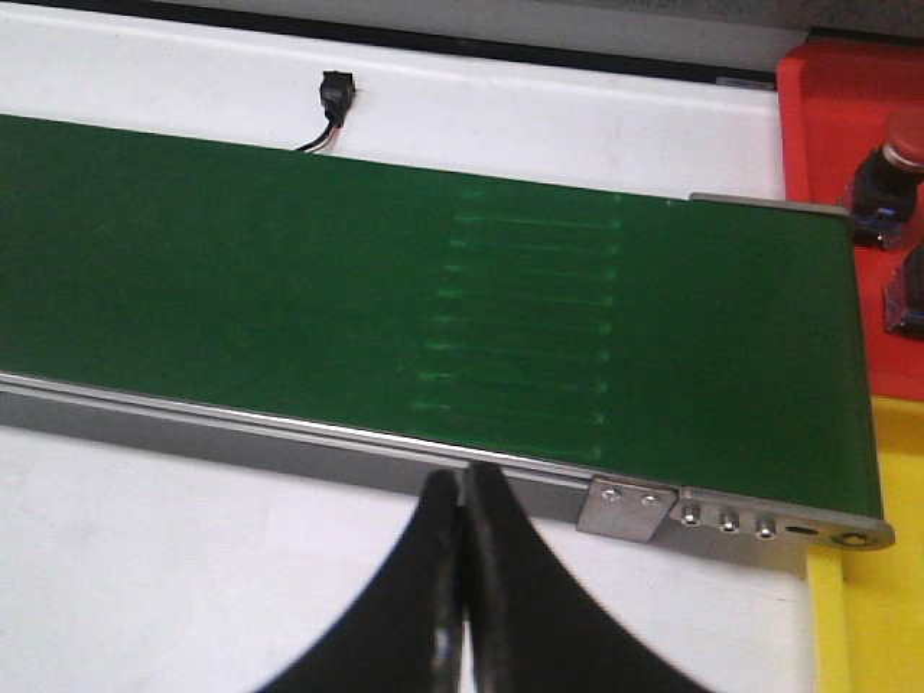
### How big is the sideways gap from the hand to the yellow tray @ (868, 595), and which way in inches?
right: 7.1 in

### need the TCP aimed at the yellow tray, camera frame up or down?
down

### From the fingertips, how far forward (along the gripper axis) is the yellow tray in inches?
approximately 6.1 in

